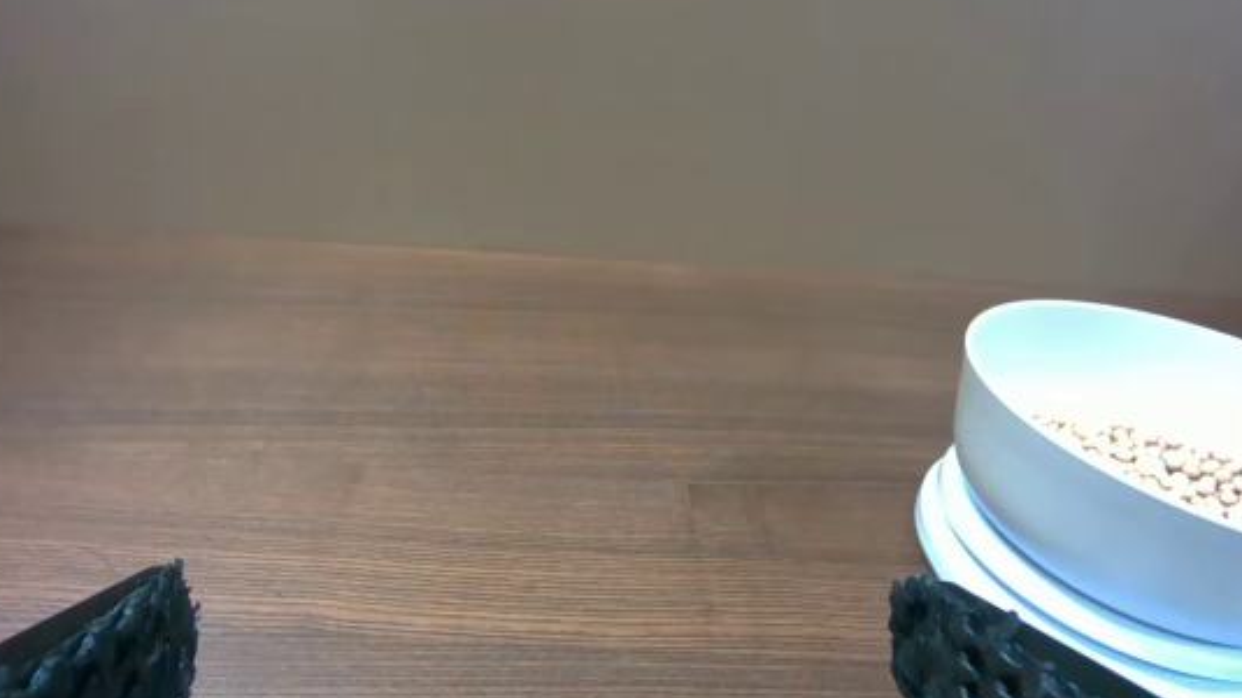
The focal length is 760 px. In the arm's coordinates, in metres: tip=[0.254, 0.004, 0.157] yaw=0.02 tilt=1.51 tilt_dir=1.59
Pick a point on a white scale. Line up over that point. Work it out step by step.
White scale: pixel (1229, 682)
Spot straight below the gripper: below the picture
Offset right in the picture ≈ 0.243 m
Offset up in the picture ≈ 0.105 m
Picture right, in the arm's axes = (cos(yaw), sin(yaw)) = (cos(0.02), sin(0.02)) = (1.000, 0.020)
Picture up, in the arm's axes = (-sin(yaw), cos(yaw)) = (-0.020, 1.000)
Move = offset right × picture right + offset up × picture up = 0.243 × (1.000, 0.020) + 0.105 × (-0.020, 1.000) = (0.241, 0.110) m
Target = tip + move = (0.254, 0.004) + (0.241, 0.110) = (0.495, 0.114) m
Distance to move = √(0.241² + 0.110²) = 0.265 m
Lined up already (within 0.02 m)? 0.265 ≥ 0.02, so no
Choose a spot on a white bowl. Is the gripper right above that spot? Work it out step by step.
White bowl: pixel (1096, 364)
Spot straight below the gripper: below the picture
Offset right in the picture ≈ 0.261 m
Offset up in the picture ≈ 0.242 m
Picture right, in the arm's axes = (cos(yaw), sin(yaw)) = (cos(0.02), sin(0.02)) = (1.000, 0.020)
Picture up, in the arm's axes = (-sin(yaw), cos(yaw)) = (-0.020, 1.000)
Move = offset right × picture right + offset up × picture up = 0.261 × (1.000, 0.020) + 0.242 × (-0.020, 1.000) = (0.256, 0.247) m
Target = tip + move = (0.254, 0.004) + (0.256, 0.247) = (0.510, 0.251) m
Distance to move = √(0.256² + 0.247²) = 0.356 m
Lined up (within 0.02 m)? 0.356 ≥ 0.02, so no
